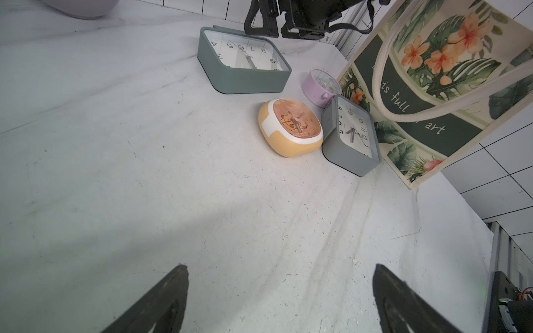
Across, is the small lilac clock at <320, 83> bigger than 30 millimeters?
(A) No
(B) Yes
B
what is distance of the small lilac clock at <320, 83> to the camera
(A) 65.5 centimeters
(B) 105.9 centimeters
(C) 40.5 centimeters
C
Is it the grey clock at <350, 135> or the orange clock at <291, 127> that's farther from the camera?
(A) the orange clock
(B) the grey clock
B
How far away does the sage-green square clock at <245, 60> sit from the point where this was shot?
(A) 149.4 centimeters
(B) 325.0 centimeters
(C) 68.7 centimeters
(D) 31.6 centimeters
D
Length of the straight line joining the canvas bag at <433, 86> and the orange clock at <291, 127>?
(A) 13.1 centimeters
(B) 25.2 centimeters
B
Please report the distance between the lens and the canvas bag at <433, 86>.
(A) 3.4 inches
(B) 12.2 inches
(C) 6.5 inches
B
